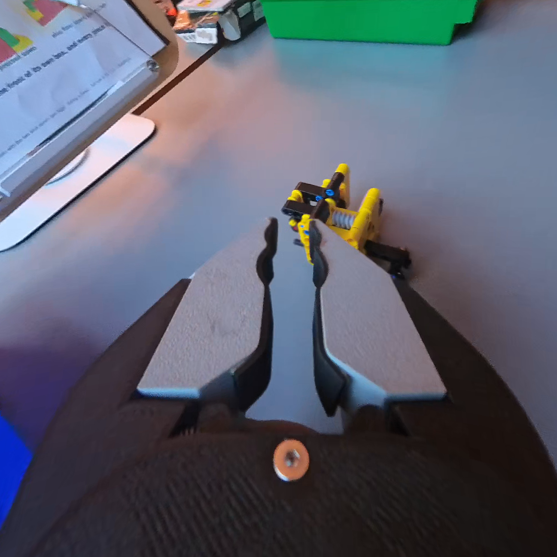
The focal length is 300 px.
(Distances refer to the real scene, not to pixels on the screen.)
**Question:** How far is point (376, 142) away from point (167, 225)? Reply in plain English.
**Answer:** It's about 21.7 centimeters.

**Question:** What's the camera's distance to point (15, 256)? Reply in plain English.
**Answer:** About 31.0 centimeters from the camera.

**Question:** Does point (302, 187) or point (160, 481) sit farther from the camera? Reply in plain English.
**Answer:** Point (302, 187) is more distant.

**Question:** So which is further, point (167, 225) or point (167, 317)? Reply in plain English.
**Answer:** Point (167, 225), I'd say.

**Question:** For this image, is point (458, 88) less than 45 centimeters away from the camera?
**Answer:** yes

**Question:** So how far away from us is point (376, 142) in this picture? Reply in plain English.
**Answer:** Somewhere near 28.1 centimeters.

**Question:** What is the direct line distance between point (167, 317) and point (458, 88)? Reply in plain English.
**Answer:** ~37.5 centimeters

